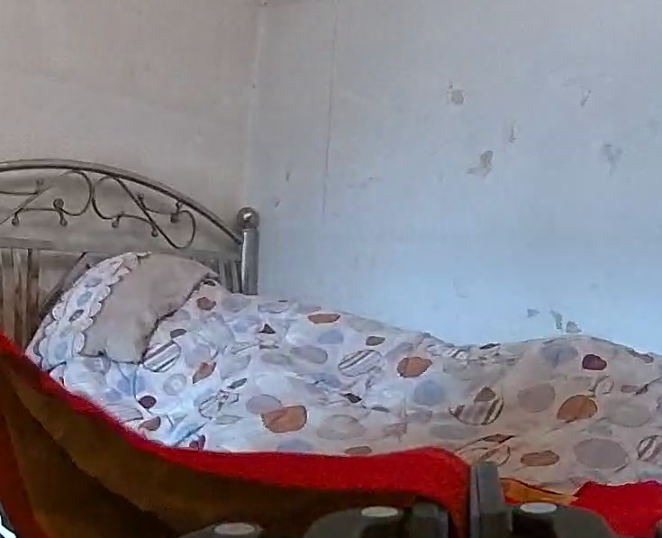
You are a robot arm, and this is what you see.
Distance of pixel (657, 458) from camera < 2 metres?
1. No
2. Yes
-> 2
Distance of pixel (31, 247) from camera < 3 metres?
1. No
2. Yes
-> 2
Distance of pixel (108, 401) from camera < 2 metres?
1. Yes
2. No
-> 1
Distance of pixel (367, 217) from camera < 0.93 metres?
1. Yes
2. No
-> 2
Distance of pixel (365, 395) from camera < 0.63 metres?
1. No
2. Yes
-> 1
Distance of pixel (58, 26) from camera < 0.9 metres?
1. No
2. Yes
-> 1
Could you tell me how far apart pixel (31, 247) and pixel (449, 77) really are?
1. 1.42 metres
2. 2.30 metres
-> 1
